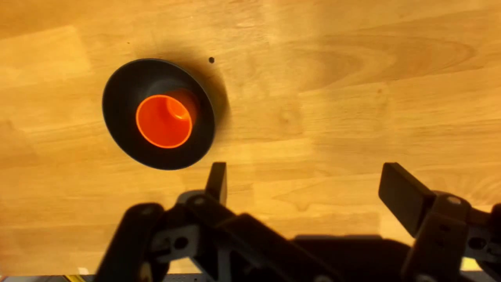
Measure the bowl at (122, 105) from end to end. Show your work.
Physical size: about 17.1 cm
Edge pixels: (115, 71), (201, 157)
Size in the image = sqrt((201 - 115)^2 + (157 - 71)^2) = 122 px
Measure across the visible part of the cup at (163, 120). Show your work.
Physical size: about 8.9 cm
Edge pixels: (137, 127), (197, 113)
Size in the image = sqrt((197 - 137)^2 + (127 - 113)^2) = 62 px
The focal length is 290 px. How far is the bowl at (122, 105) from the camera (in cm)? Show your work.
Distance from the camera = focal length * physical size / size in the image = 290 * 17.1 / 122 = 40.6 cm
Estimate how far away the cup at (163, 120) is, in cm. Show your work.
Distance from the camera = focal length * physical size / size in the image = 290 * 8.9 / 62 = 41.6 cm
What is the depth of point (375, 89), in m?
0.419
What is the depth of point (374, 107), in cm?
43.1
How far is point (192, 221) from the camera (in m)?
0.109
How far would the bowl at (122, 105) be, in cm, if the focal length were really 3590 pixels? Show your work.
Distance from the camera = focal length * physical size / size in the image = 3590 * 17.1 / 122 = 503.2 cm
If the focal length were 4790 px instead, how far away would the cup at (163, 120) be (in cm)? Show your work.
Distance from the camera = focal length * physical size / size in the image = 4790 * 8.9 / 62 = 687.6 cm
